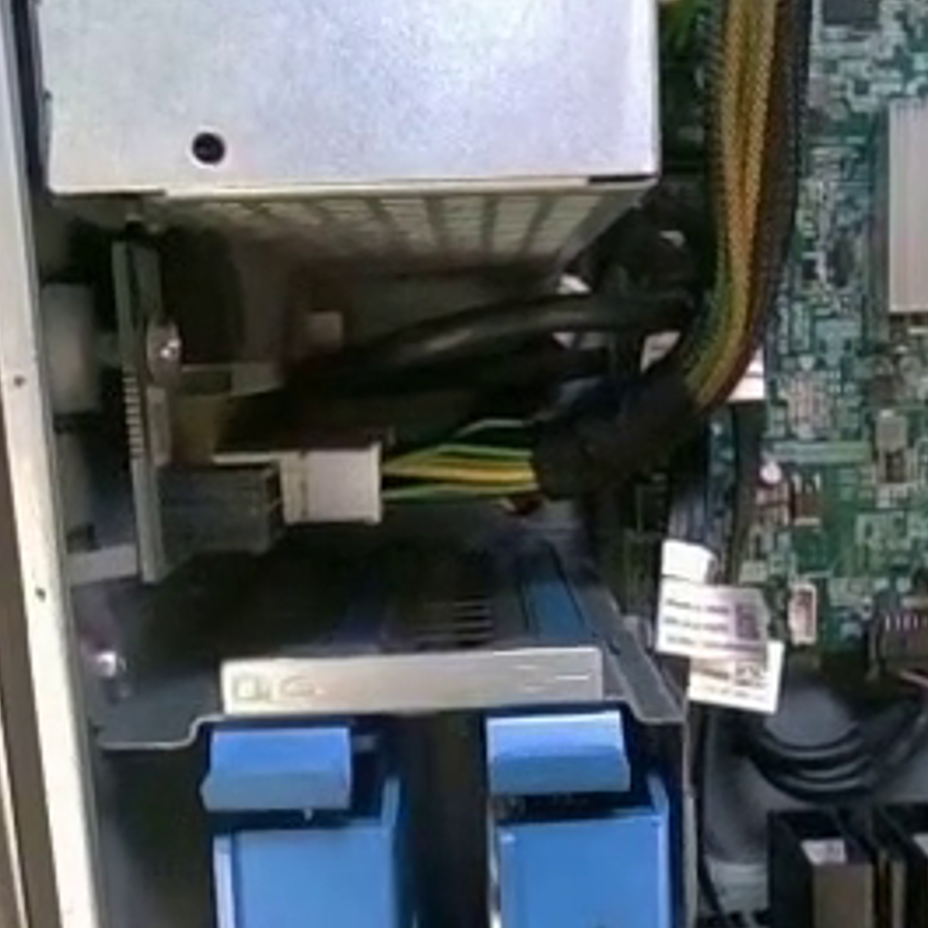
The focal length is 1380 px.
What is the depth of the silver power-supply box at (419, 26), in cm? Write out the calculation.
Actual size ≈ 6.1 cm
Edges: (36, 26), (656, 26)
Size in pixels = 656 - 36 = 620 px
Depth = focal length * actual size / size in pixels = 1380 * 6.1 / 620 = 13.6 cm
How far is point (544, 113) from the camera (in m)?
0.138
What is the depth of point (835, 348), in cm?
28.6
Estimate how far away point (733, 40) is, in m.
0.198
